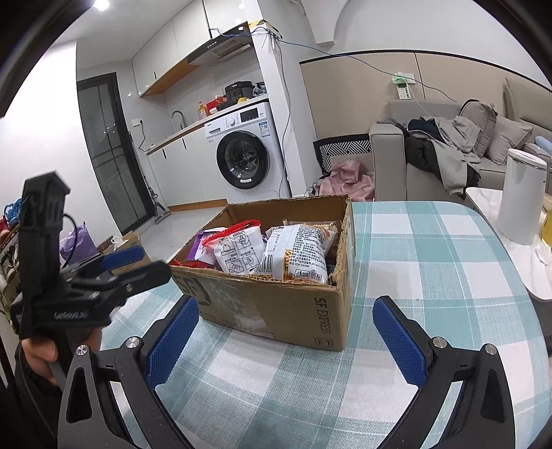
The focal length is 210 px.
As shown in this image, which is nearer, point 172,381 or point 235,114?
point 172,381

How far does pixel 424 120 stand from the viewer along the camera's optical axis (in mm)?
1198

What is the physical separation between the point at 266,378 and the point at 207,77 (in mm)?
2670

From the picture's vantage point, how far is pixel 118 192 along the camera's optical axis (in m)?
1.943

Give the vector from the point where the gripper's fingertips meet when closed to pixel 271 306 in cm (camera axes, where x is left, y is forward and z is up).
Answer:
(1.5, 6.1, -2.6)

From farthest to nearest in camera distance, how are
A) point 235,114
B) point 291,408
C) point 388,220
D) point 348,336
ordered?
point 235,114 > point 388,220 > point 348,336 > point 291,408

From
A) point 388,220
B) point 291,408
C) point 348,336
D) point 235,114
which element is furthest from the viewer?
point 235,114

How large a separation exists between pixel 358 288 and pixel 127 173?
9.352ft

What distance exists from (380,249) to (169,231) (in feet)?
7.282

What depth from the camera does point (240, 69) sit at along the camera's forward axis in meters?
1.634

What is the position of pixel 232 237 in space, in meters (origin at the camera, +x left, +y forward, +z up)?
(0.055, 0.213, 0.001)

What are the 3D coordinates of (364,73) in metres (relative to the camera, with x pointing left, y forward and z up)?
(-0.800, 1.551, 1.674)

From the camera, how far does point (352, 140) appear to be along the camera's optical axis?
172.7cm

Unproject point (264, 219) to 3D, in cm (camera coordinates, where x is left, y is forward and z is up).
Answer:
(3.1, 30.7, 2.8)

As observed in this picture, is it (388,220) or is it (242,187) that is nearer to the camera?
(388,220)

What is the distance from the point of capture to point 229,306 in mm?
223

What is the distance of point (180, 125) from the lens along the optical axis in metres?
2.234

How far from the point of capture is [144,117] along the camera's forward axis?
1955mm

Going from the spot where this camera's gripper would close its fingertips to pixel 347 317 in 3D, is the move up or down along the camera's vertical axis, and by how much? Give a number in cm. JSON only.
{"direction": "down", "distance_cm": 4.5}

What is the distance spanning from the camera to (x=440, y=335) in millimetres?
163

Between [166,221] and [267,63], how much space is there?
2.103 m

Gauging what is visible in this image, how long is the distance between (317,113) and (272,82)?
79.0cm

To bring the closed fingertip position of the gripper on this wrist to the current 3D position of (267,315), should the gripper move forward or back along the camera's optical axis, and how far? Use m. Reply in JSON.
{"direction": "forward", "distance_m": 0.075}

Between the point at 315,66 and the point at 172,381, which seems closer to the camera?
the point at 172,381

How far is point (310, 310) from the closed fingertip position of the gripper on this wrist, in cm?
5.4

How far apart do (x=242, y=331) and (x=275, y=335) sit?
0.203 ft

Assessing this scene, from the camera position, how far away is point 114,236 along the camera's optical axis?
4.488 feet
